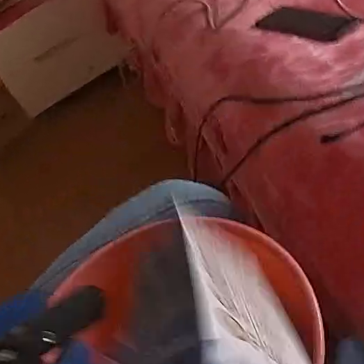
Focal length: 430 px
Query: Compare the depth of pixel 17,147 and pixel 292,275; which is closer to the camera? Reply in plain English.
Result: Pretty sure it's pixel 292,275.
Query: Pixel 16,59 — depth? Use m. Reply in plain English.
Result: 1.53 meters.
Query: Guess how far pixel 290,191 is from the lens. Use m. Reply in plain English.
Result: 0.38 meters, roughly.
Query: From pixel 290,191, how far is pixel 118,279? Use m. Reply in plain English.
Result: Around 0.17 meters.
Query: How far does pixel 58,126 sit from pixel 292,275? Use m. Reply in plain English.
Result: The distance is about 1.57 meters.
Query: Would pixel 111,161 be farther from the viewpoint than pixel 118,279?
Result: Yes
